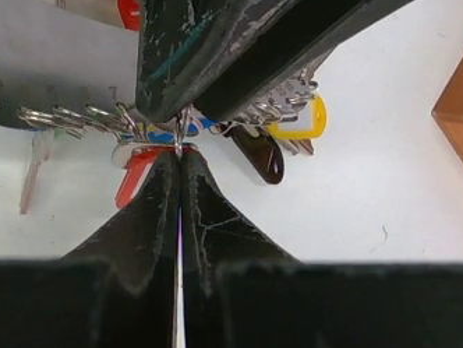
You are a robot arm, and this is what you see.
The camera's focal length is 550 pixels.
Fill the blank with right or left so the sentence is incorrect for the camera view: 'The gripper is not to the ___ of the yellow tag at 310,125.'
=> left
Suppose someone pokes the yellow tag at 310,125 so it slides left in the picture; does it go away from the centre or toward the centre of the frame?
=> toward the centre
